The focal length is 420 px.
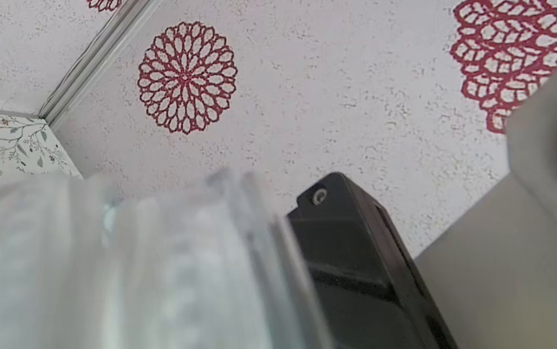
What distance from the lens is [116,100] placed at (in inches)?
32.00

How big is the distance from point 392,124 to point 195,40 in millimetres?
365

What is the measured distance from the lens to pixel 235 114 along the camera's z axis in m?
0.780

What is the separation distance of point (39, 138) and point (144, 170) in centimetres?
21.7

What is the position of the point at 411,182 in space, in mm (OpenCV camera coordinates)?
(187, 6, 738)

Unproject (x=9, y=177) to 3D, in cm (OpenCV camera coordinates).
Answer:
(-41.6, 1.0, 57.0)

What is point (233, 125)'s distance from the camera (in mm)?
781

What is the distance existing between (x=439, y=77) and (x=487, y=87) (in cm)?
5.9

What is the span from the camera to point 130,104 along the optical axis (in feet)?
2.659

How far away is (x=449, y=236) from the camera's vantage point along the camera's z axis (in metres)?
0.132

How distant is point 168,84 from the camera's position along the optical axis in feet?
2.609

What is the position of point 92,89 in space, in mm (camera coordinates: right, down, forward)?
(-396, -169, 820)

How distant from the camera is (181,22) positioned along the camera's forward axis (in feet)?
2.567

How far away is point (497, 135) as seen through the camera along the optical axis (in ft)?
2.349

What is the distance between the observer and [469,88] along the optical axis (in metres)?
0.717

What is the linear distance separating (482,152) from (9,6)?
741 mm
